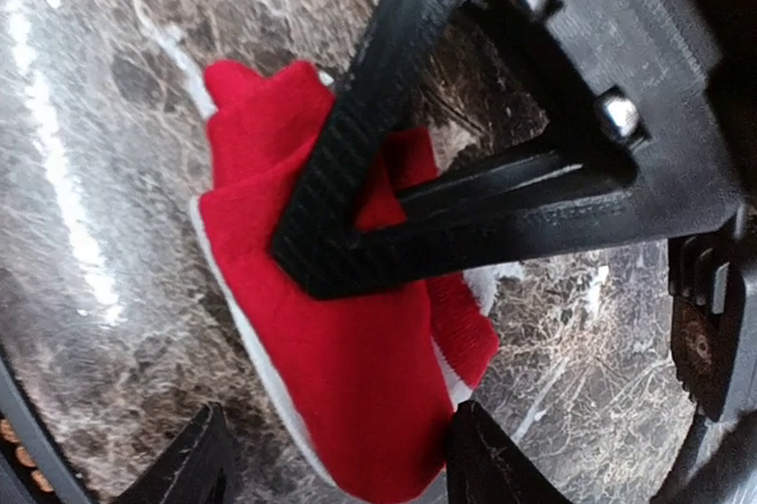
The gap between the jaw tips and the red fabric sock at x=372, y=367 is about 27mm.
